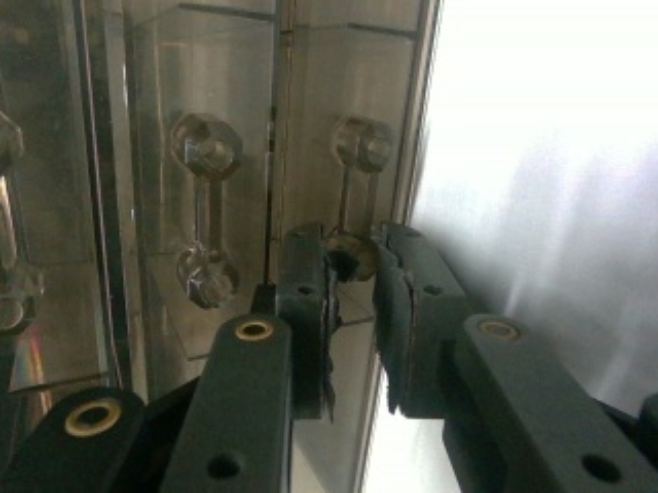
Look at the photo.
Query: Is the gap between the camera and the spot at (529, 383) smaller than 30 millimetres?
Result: no
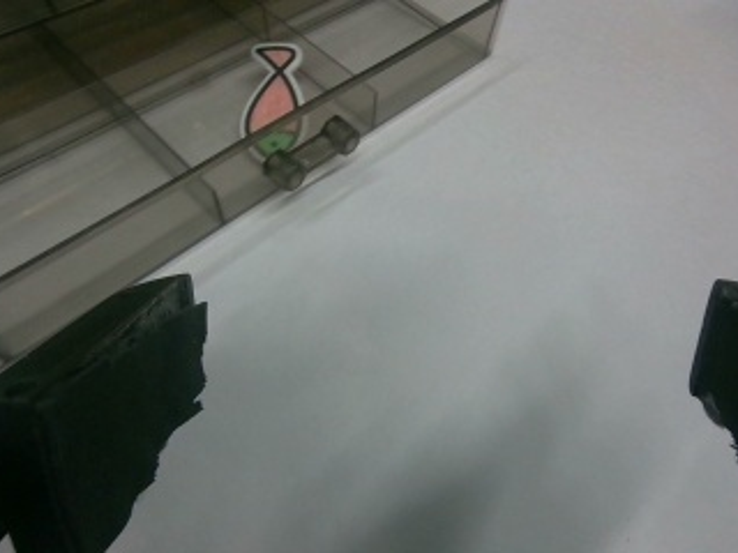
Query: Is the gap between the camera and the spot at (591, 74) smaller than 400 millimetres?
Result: yes
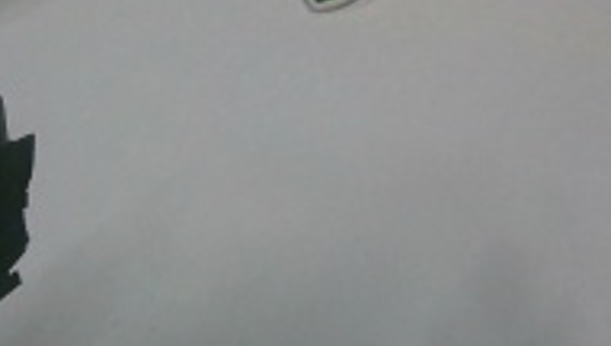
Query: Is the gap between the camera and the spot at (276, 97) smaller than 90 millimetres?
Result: no
